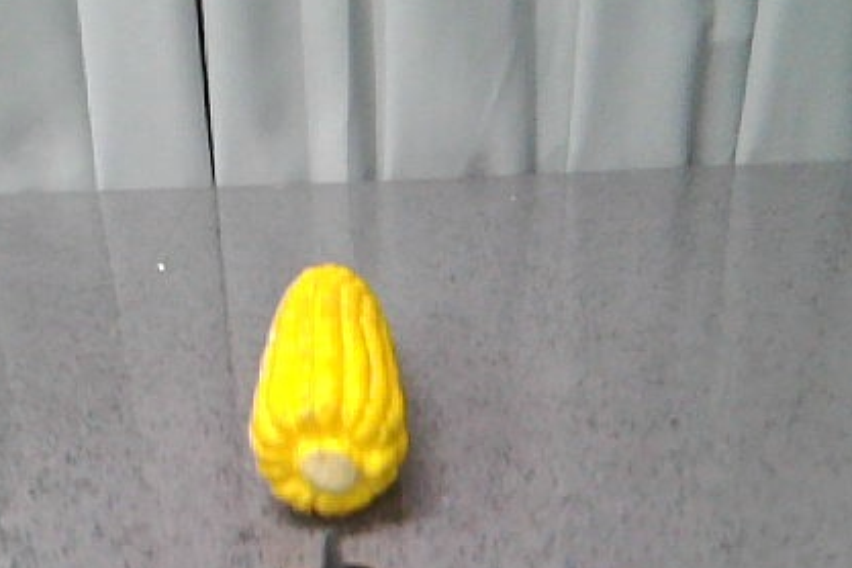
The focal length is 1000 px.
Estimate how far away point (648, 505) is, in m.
0.327
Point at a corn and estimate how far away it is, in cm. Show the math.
Pixel: (329, 434)
Edges: (254, 398), (400, 383)
Size in the image = sqrt((400 - 254)**2 + (398 - 383)**2) = 147 px
Actual size ~ 4.9 cm
Distance from the camera = focal length * actual size / size in the image = 1000 * 4.9 / 147 = 33.3 cm
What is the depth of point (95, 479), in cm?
36.1
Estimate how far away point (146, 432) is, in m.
0.394
